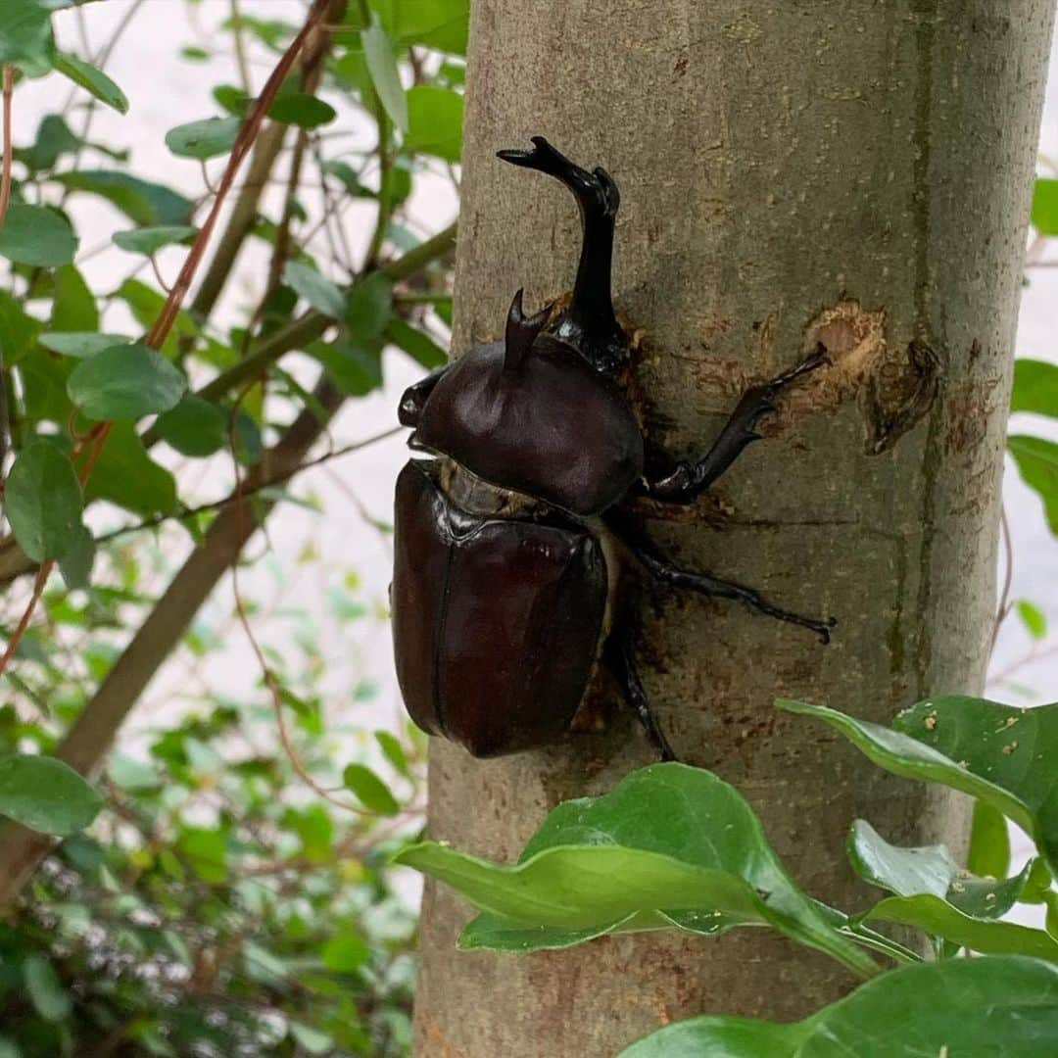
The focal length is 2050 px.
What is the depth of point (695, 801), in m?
0.161
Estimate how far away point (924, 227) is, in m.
0.191
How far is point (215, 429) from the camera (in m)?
0.281
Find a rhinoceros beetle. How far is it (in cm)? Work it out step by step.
Location: (540, 509)
Edges: (493, 754), (607, 174)
Size in the image = √((607 − 493)² + (754 − 174)²) = 591 px
Physical size ≈ 6.2 cm
Distance = focal length × physical size ÷ size in the image = 2050 × 6.2 ÷ 591 = 21.5 cm
